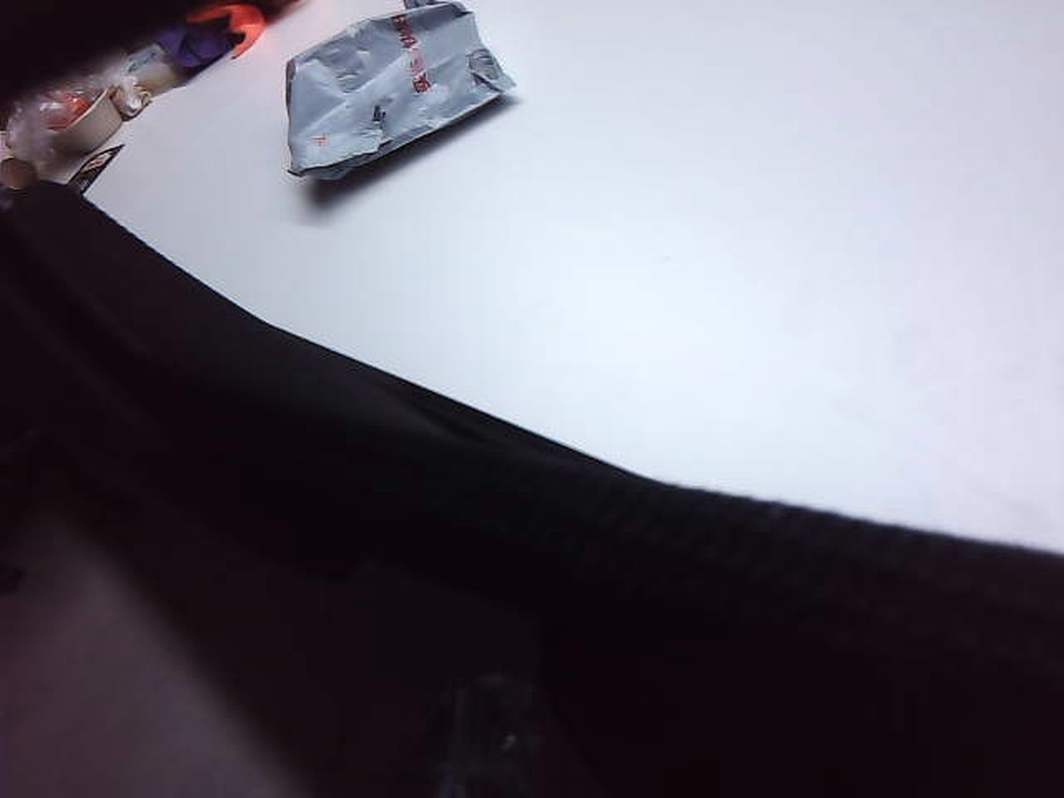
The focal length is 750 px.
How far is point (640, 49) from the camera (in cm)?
62.4
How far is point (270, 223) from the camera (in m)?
0.738
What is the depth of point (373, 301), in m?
0.573
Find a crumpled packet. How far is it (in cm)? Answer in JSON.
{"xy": [391, 85], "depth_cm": 71.0}
